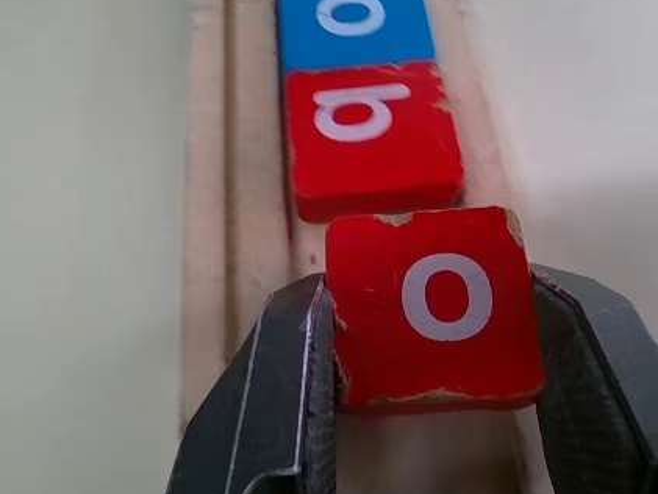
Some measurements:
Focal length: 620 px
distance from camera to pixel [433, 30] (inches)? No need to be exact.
5 inches
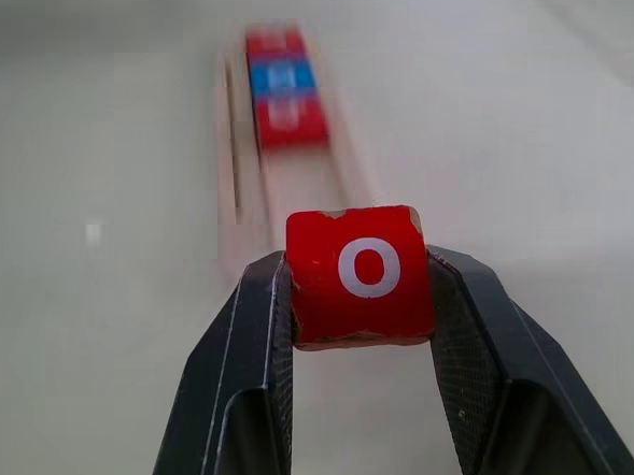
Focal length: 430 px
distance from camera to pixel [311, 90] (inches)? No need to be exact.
8 inches
